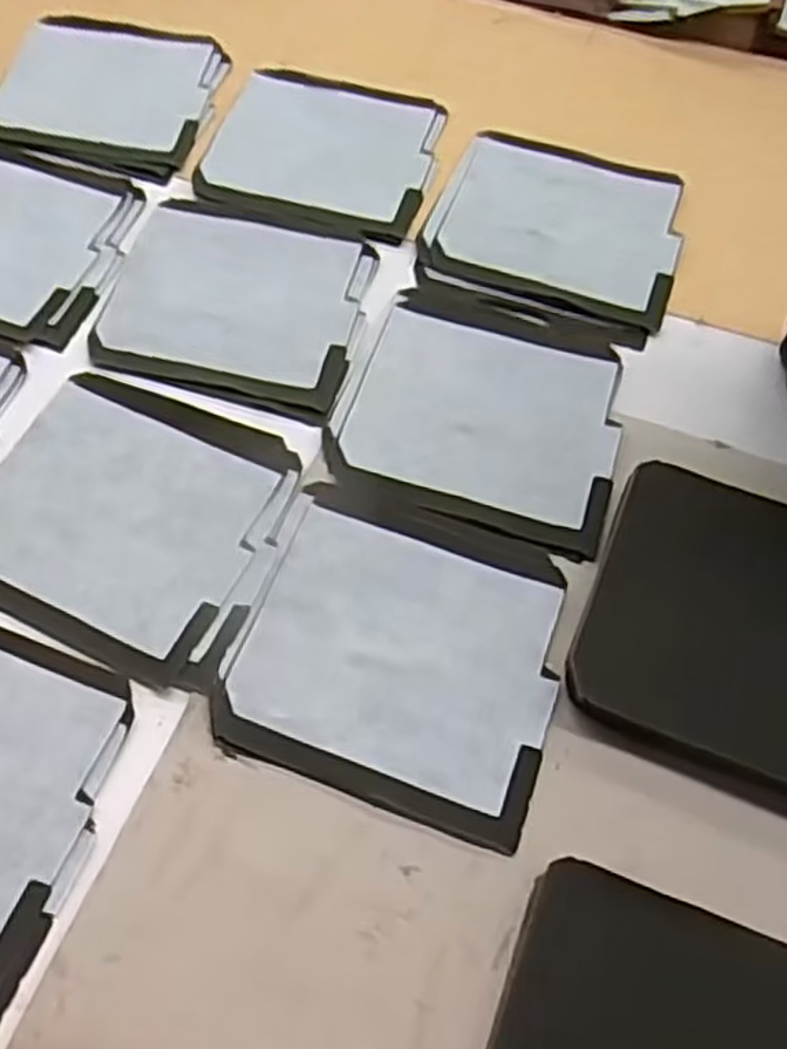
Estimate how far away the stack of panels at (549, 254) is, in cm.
51.8
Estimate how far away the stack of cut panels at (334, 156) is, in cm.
55.7
